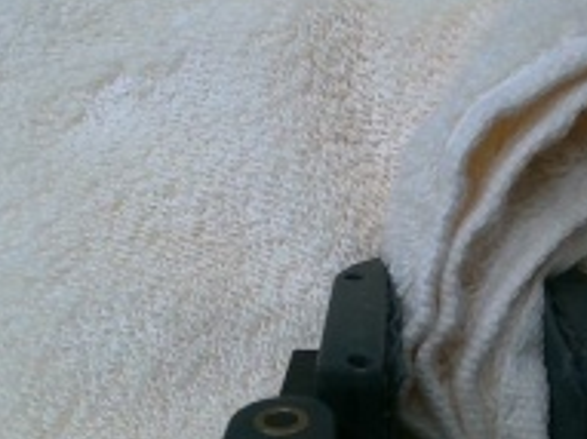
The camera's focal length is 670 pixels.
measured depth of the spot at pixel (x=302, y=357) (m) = 0.09
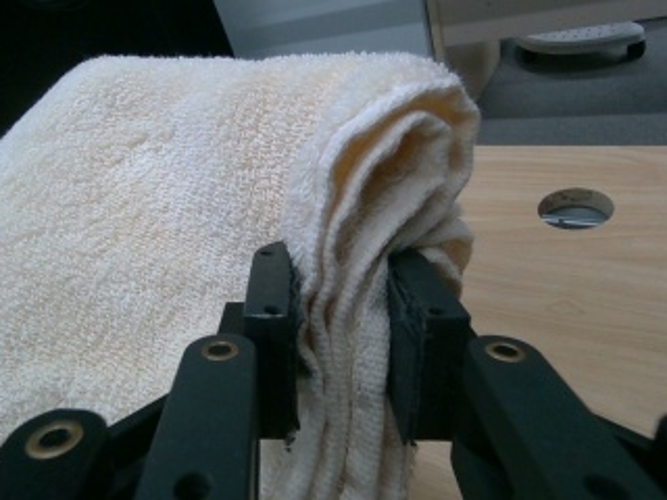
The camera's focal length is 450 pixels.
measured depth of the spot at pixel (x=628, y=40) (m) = 1.54
